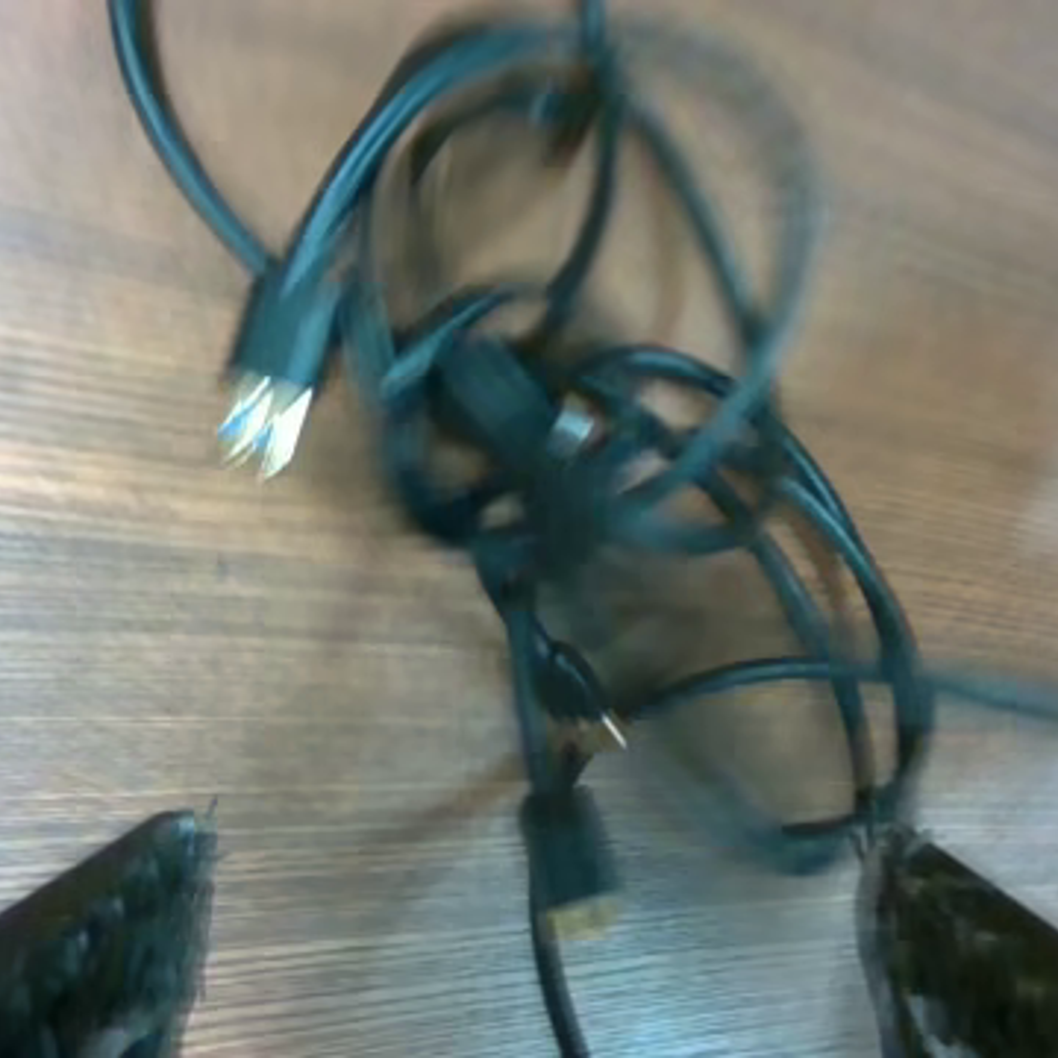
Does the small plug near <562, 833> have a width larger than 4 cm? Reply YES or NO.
NO
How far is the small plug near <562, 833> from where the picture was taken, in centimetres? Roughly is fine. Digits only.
23
